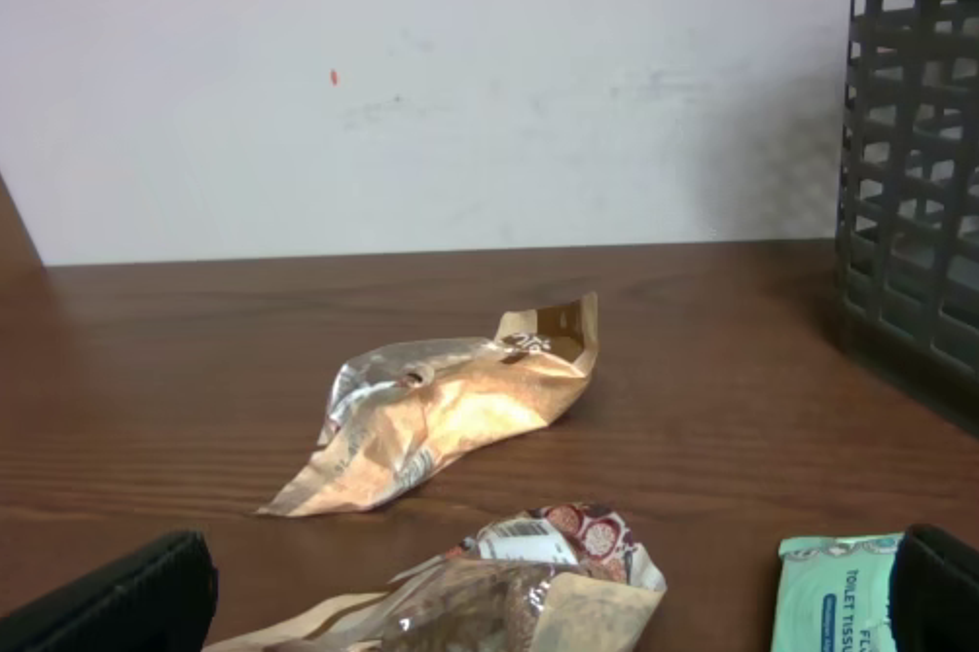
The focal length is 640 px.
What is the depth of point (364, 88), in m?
0.558
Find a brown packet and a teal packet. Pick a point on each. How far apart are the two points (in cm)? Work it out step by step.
Brown packet: at (436, 396), depth ≈ 35.8 cm
Teal packet: at (833, 649), depth ≈ 20.8 cm
Offset across the image ≈ 16.6 cm
Depth offset = 35.8 − 20.8 = 15.0 cm
Distance = √(offset across the image² + depth offset²) = √(16.6² + 15.0²) = 22.4 cm
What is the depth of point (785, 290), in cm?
51.5
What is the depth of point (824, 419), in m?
0.372
